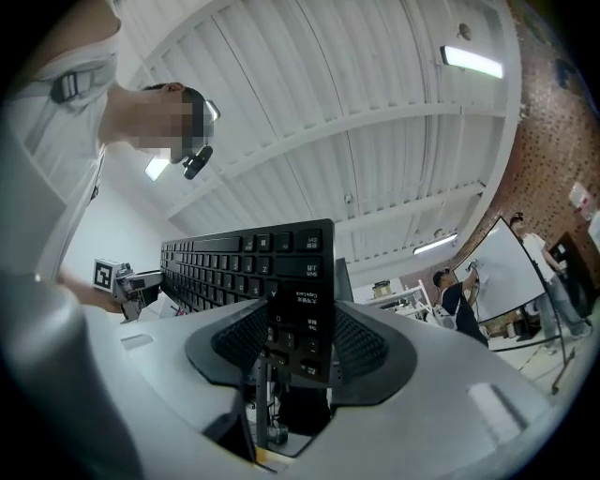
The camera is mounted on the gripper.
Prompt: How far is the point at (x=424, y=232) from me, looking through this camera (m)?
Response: 2.58

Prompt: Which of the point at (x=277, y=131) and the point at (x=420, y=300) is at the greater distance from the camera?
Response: point at (x=420, y=300)

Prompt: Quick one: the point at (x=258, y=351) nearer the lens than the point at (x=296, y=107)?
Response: Yes

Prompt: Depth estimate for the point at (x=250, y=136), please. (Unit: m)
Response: 1.32

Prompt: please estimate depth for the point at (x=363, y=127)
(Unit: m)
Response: 1.26

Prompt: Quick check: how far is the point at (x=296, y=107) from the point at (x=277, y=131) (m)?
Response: 0.33

